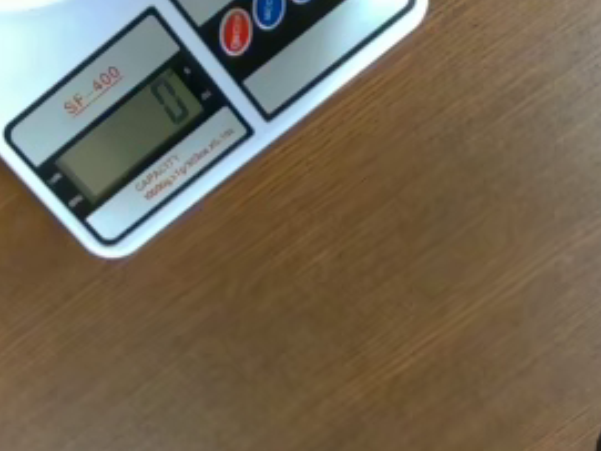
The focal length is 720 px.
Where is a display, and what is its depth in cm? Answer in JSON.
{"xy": [160, 107], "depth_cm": 25.0}
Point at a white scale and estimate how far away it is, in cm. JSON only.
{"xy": [129, 63], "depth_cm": 24.4}
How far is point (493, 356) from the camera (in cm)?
29.2
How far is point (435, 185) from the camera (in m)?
0.279
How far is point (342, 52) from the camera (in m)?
0.253
